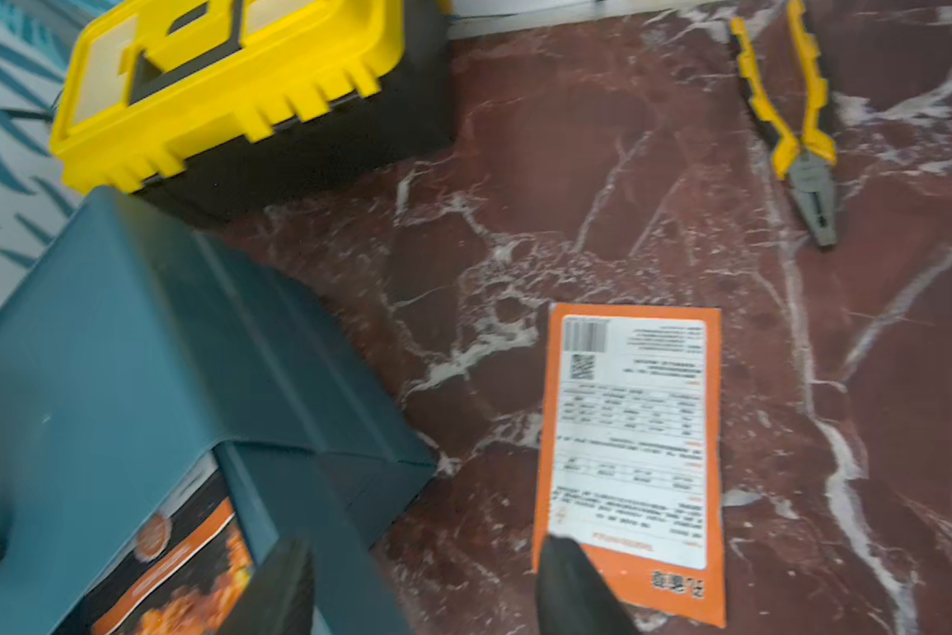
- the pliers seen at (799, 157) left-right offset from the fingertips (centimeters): 24 to the right
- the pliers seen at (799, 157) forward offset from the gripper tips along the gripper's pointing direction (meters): 0.29
